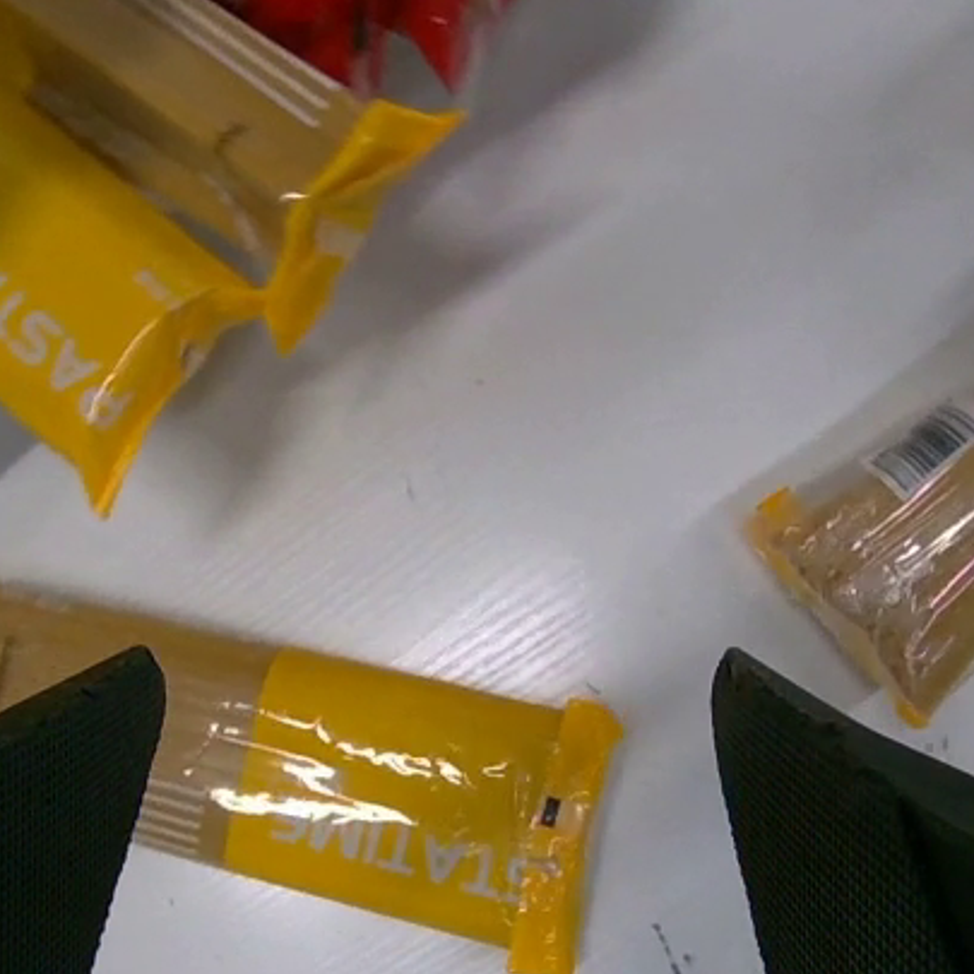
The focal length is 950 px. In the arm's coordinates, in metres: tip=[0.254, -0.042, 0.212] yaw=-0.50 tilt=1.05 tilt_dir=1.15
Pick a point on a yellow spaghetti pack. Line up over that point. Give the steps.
Yellow spaghetti pack: at (424, 802)
Going straight down, the gripper lands at: (529, 693)
Offset right in the picture ≈ -0.034 m
Offset up in the picture ≈ -0.038 m
Picture right, in the arm's axes = (cos(yaw), sin(yaw)) = (cos(-0.50), sin(-0.50)) = (0.878, -0.479)
Picture up, in the arm's axes = (-sin(yaw), cos(yaw)) = (0.479, 0.878)
Move = offset right · picture right + offset up · picture up = -0.034 · (0.878, -0.479) + (-0.038) · (0.479, 0.878) = (-0.048, -0.017) m
Goal = tip + move = (0.254, -0.042) + (-0.048, -0.017) = (0.206, -0.059) m
Distance to move = √((-0.048)² + (-0.017)²) = 0.051 m
Lined up before moving (within 0.02 m)? 0.051 ≥ 0.02, so no
